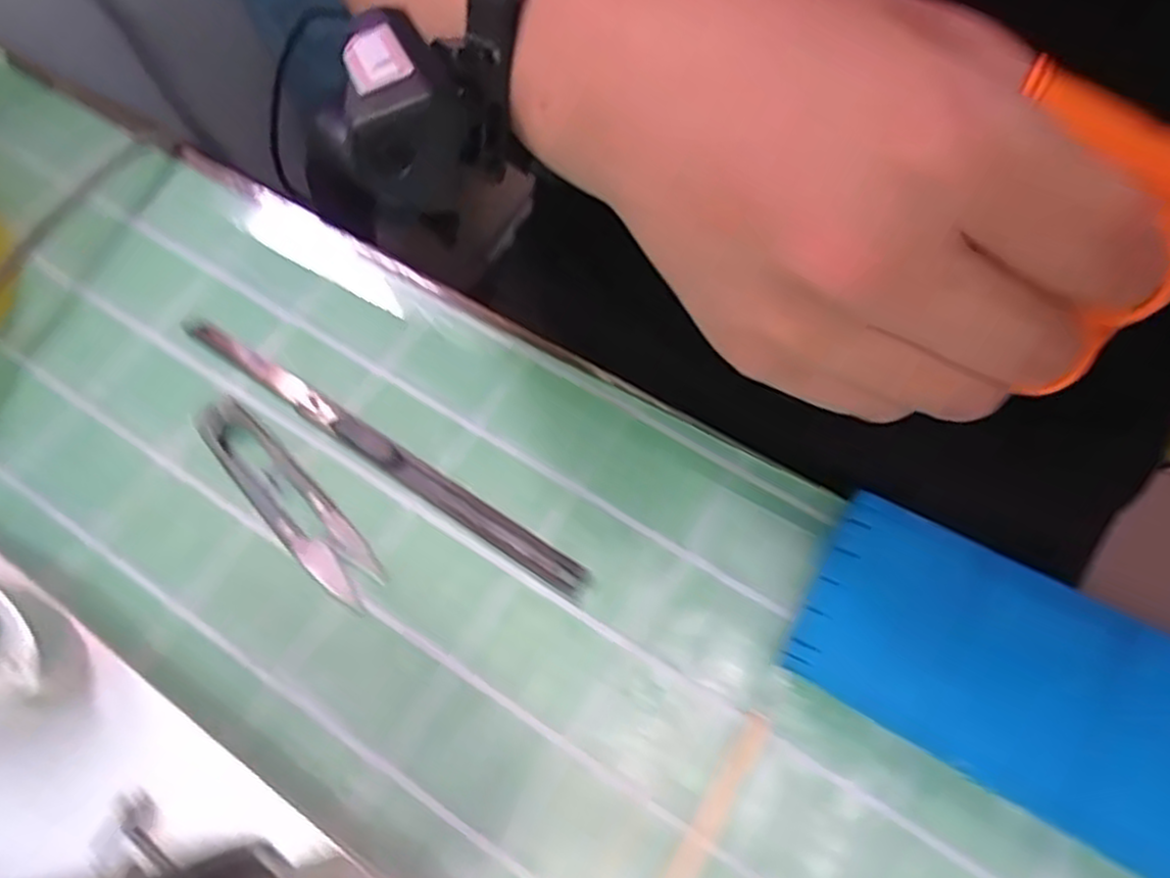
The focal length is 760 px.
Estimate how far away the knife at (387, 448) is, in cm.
29.5
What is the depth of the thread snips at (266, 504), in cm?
28.5
